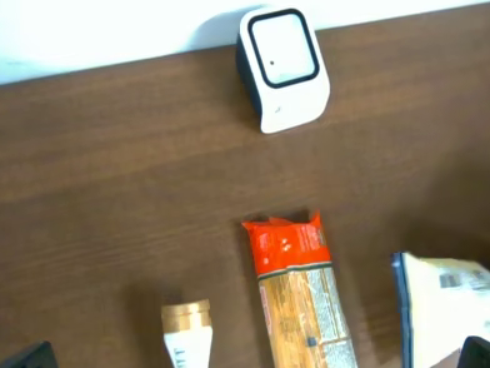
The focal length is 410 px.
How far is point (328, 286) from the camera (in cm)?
43.9
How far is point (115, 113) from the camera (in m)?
0.497
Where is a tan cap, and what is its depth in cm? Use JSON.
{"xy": [186, 317], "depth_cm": 38.9}
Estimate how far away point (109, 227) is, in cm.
45.7
